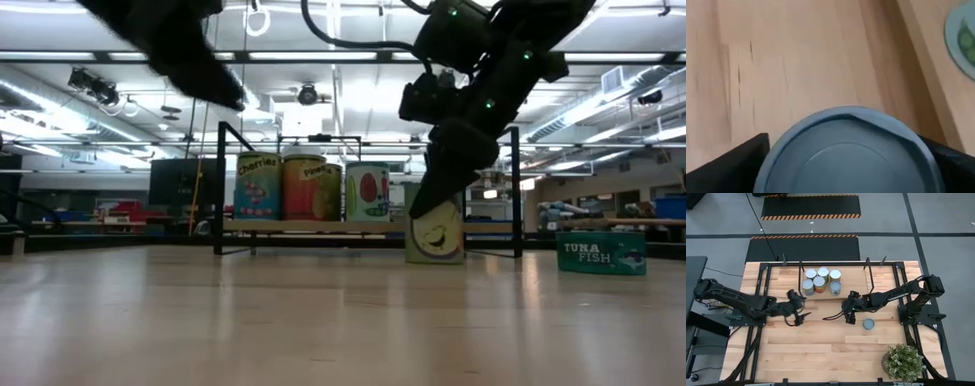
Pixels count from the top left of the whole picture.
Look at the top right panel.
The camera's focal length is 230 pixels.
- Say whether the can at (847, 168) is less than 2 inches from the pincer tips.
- yes
